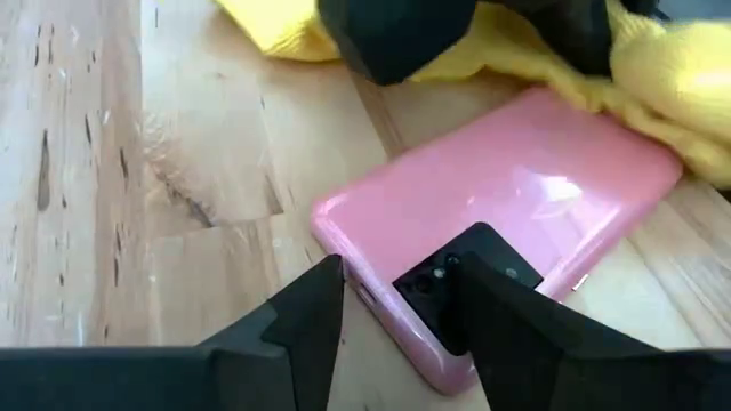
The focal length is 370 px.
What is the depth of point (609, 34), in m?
0.138
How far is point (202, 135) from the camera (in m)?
0.128
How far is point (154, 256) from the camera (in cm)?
10.4
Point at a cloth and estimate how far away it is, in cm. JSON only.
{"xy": [666, 95], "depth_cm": 12.4}
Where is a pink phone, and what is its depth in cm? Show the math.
Location: (544, 171)
Edges: (433, 141), (571, 289)
Span in the image = sqrt((571 - 433)^2 + (289 - 141)^2) = 202 px
True span: about 6.4 cm
Depth = focal length * true span / span in the image = 370 * 6.4 / 202 = 11.7 cm
